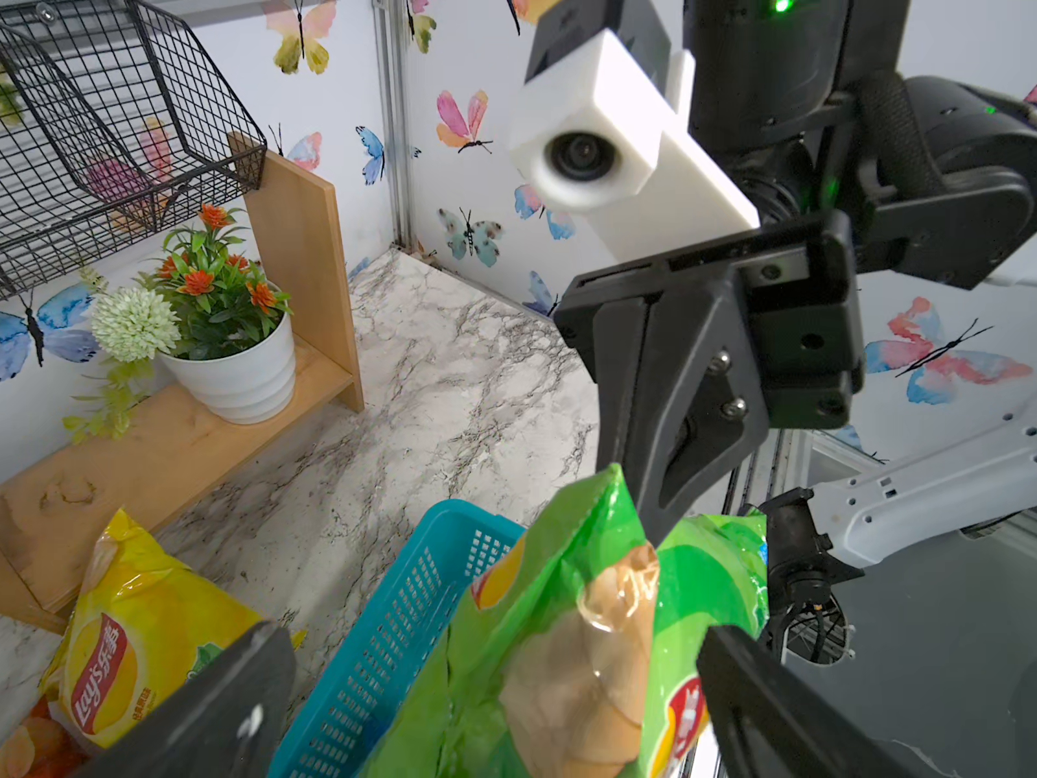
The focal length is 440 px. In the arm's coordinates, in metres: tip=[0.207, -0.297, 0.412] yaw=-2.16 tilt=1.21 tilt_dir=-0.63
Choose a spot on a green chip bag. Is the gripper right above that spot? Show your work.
Green chip bag: pixel (599, 711)
Spot straight below the gripper: (488, 662)
Gap right in the picture ~ 0.025 m
Gap up in the picture ~ -0.010 m
Picture right, in the arm's axes = (cos(yaw), sin(yaw)) = (cos(-2.16), sin(-2.16)) = (-0.556, -0.831)
Picture up, in the arm's axes = (-sin(yaw), cos(yaw)) = (0.831, -0.556)
Move = gap right * picture right + gap up * picture up = 0.025 * (-0.556, -0.831) + (-0.010) * (0.831, -0.556) = (-0.022, -0.015) m
New position = tip + move = (0.207, -0.297) + (-0.022, -0.015) = (0.185, -0.312) m
Length of the move = sqrt((-0.022)**2 + (-0.015)**2) = 0.027 m
Lined up (within 0.02 m)? 0.027 >= 0.02, so no
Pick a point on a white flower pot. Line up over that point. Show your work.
White flower pot: pixel (244, 384)
Spot straight below the gripper: (488, 662)
Gap right in the picture ~ -0.226 m
Gap up in the picture ~ 0.278 m
Picture right, in the arm's axes = (cos(yaw), sin(yaw)) = (cos(-2.16), sin(-2.16)) = (-0.556, -0.831)
Picture up, in the arm's axes = (-sin(yaw), cos(yaw)) = (0.831, -0.556)
Move = gap right * picture right + gap up * picture up = -0.226 * (-0.556, -0.831) + 0.278 * (0.831, -0.556) = (0.357, 0.033) m
New position = tip + move = (0.207, -0.297) + (0.357, 0.033) = (0.564, -0.264) m
Length of the move = sqrt(0.357**2 + 0.033**2) = 0.359 m
Lined up already (within 0.02 m)? 0.359 >= 0.02, so no
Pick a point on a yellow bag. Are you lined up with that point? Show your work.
Yellow bag: pixel (153, 622)
Spot straight below the gripper: (488, 662)
Gap right in the picture ~ -0.232 m
Gap up in the picture ~ 0.081 m
Picture right, in the arm's axes = (cos(yaw), sin(yaw)) = (cos(-2.16), sin(-2.16)) = (-0.556, -0.831)
Picture up, in the arm's axes = (-sin(yaw), cos(yaw)) = (0.831, -0.556)
Move = gap right * picture right + gap up * picture up = -0.232 * (-0.556, -0.831) + 0.081 * (0.831, -0.556) = (0.196, 0.148) m
New position = tip + move = (0.207, -0.297) + (0.196, 0.148) = (0.403, -0.149) m
Length of the move = sqrt(0.196**2 + 0.148**2) = 0.246 m
Lined up (within 0.02 m)? 0.246 >= 0.02, so no
